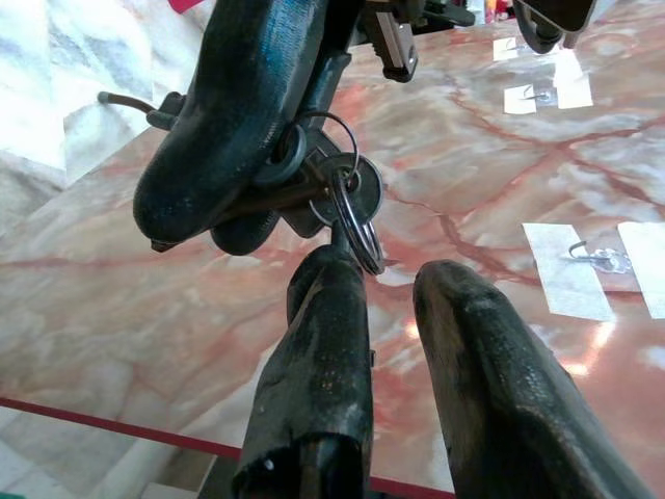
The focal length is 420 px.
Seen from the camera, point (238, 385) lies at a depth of 0.27 m.
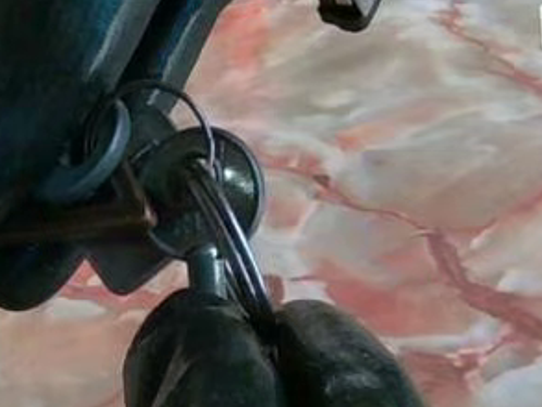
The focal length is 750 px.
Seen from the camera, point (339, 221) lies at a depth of 0.39 m.
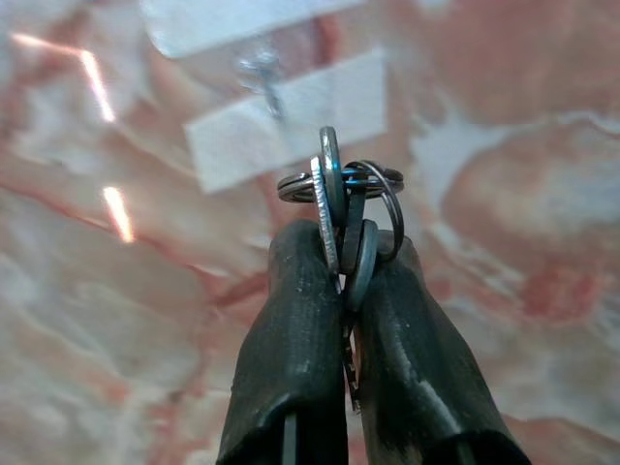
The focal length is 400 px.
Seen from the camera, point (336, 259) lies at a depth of 0.08 m.
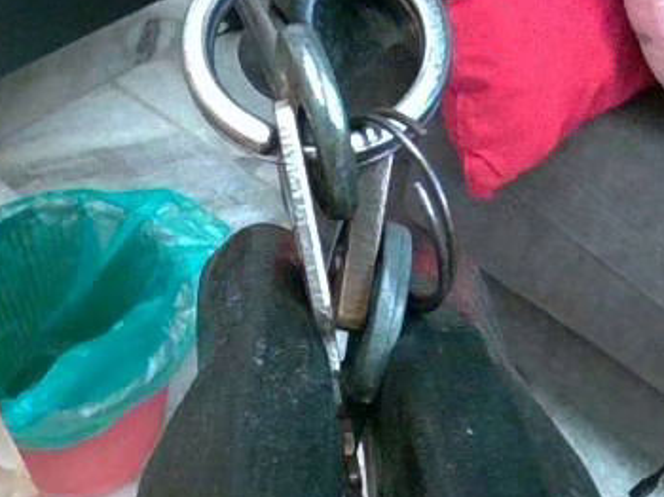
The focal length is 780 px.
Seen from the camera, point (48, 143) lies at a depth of 1.16 m.
